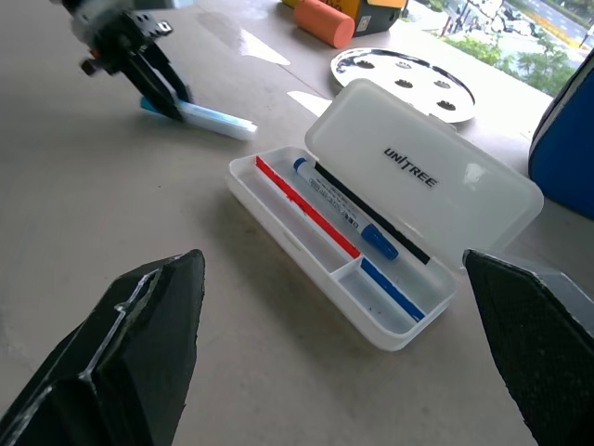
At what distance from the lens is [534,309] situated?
71mm

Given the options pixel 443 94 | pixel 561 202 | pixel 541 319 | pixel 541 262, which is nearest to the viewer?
pixel 541 319

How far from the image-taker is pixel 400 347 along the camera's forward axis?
0.222 m

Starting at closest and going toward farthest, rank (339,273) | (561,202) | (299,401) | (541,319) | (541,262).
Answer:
(541,319)
(299,401)
(339,273)
(541,262)
(561,202)

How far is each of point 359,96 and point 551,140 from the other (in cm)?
20.1

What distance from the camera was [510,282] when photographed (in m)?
0.079

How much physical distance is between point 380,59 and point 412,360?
17.16 inches

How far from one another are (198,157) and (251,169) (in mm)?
51

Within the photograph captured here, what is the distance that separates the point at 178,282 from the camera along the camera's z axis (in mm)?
80

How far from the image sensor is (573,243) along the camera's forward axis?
1.083 ft

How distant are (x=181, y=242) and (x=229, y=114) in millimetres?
176

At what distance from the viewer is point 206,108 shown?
385mm

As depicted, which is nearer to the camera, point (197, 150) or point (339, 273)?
point (339, 273)

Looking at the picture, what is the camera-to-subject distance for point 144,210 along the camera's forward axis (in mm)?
279

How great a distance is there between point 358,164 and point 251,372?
0.181 m

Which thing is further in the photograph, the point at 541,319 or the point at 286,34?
the point at 286,34

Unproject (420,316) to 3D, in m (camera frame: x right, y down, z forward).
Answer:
(0.082, 0.059, 0.234)

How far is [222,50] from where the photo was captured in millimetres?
485

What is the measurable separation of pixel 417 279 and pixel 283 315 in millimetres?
99

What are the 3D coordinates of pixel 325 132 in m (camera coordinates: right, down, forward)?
(0.029, -0.081, 0.323)

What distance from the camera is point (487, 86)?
52.7 centimetres

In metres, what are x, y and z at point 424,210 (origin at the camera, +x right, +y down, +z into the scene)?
(0.096, -0.010, 0.268)
